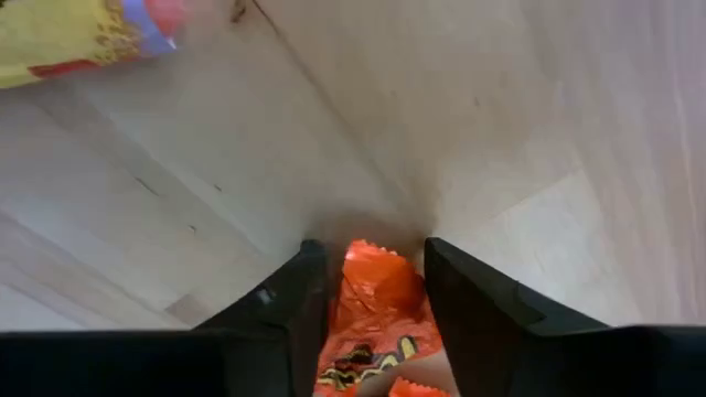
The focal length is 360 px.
The gripper is lined up with the orange packet near (370, 303) once it moves 0.5 cm to the left and 0.7 cm down.
